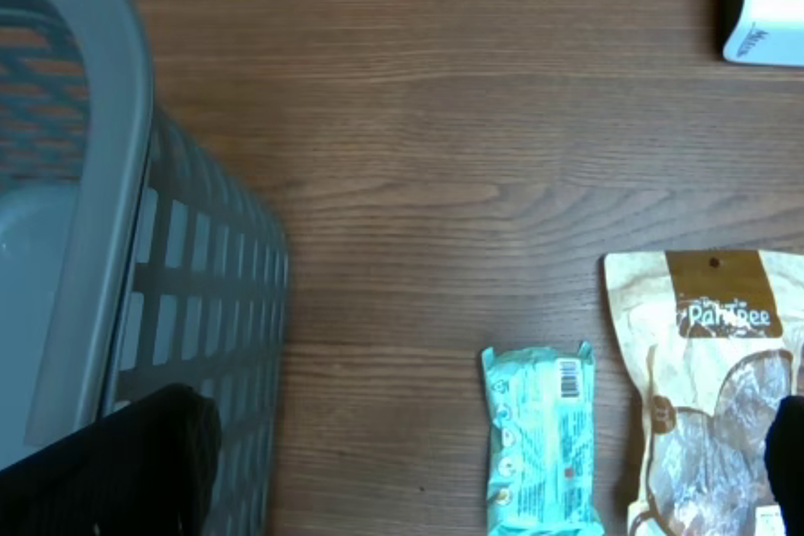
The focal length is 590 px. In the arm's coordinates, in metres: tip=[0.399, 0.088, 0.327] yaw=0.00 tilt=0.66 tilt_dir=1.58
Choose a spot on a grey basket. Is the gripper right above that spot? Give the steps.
Grey basket: pixel (99, 263)
Where the gripper would land: (487, 354)
Gap right in the picture ≈ -0.087 m
Gap up in the picture ≈ 0.029 m
Picture right, in the arm's axes = (cos(yaw), sin(yaw)) = (cos(0.00), sin(0.00)) = (1.000, 0.000)
Picture up, in the arm's axes = (-sin(yaw), cos(yaw)) = (0.000, 1.000)
Move = gap right × picture right + gap up × picture up = -0.087 × (1.000, 0.000) + 0.029 × (0.000, 1.000) = (-0.087, 0.029) m
Goal = tip + move = (0.399, 0.088) + (-0.087, 0.029) = (0.312, 0.117) m
Distance to move = √((-0.087)² + 0.029²) = 0.092 m
Lined up (within 0.02 m)? 0.092 ≥ 0.02, so no
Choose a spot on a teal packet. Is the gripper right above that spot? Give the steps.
Teal packet: pixel (540, 380)
Where the gripper would land: (487, 354)
Gap right in the picture ≈ 0.036 m
Gap up in the picture ≈ -0.016 m
Picture right, in the arm's axes = (cos(yaw), sin(yaw)) = (cos(0.00), sin(0.00)) = (1.000, 0.000)
Picture up, in the arm's axes = (-sin(yaw), cos(yaw)) = (0.000, 1.000)
Move = gap right × picture right + gap up × picture up = 0.036 × (1.000, 0.000) + (-0.016) × (0.000, 1.000) = (0.036, -0.016) m
Goal = tip + move = (0.399, 0.088) + (0.036, -0.016) = (0.435, 0.072) m
Distance to move = √(0.036² + (-0.016)²) = 0.039 m
Lined up (within 0.02 m)? 0.039 ≥ 0.02, so no
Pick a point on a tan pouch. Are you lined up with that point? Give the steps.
Tan pouch: pixel (714, 310)
Where the gripper would land: (487, 354)
Gap right in the picture ≈ 0.152 m
Gap up in the picture ≈ 0.031 m
Picture right, in the arm's axes = (cos(yaw), sin(yaw)) = (cos(0.00), sin(0.00)) = (1.000, 0.000)
Picture up, in the arm's axes = (-sin(yaw), cos(yaw)) = (0.000, 1.000)
Move = gap right × picture right + gap up × picture up = 0.152 × (1.000, 0.000) + 0.031 × (0.000, 1.000) = (0.152, 0.031) m
Goal = tip + move = (0.399, 0.088) + (0.152, 0.031) = (0.551, 0.119) m
Distance to move = √(0.152² + 0.031²) = 0.155 m
Lined up (within 0.02 m)? 0.155 ≥ 0.02, so no
